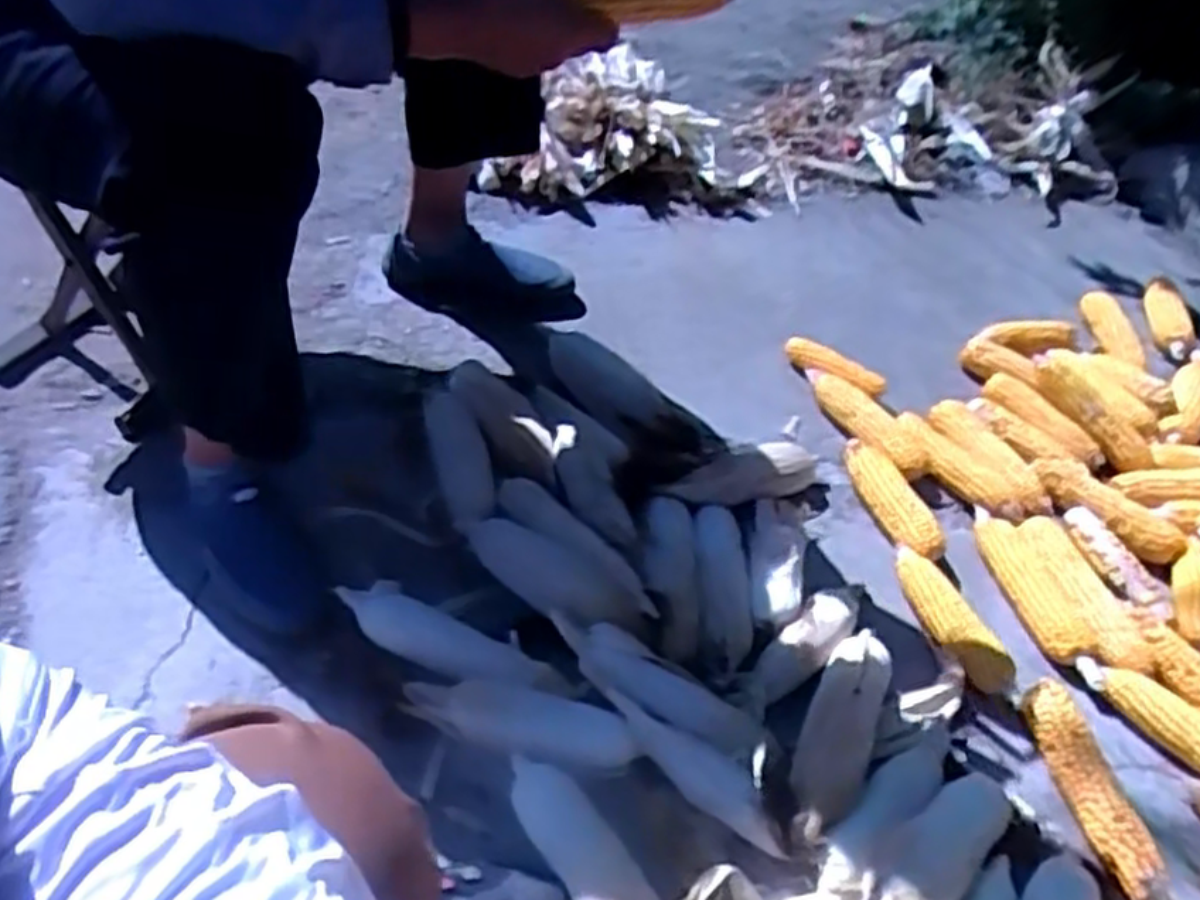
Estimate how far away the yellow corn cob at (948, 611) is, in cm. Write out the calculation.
Opposite edges: (896, 553), (1010, 693)
True size: about 19.2 cm
Size in pixels = sqrt((1010 - 896)^2 + (693 - 553)^2) = 181 px
Focal length: about 950 px
Distance = focal length * true size / size in pixels = 950 * 19.2 / 181 = 100.8 cm
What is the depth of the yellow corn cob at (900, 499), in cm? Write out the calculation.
Opposite edges: (848, 441), (940, 557)
True size: about 17.8 cm
Size in pixels = sqrt((940 - 848)^2 + (557 - 441)^2) = 148 px
Distance = focal length * true size / size in pixels = 950 * 17.8 / 148 = 114.3 cm
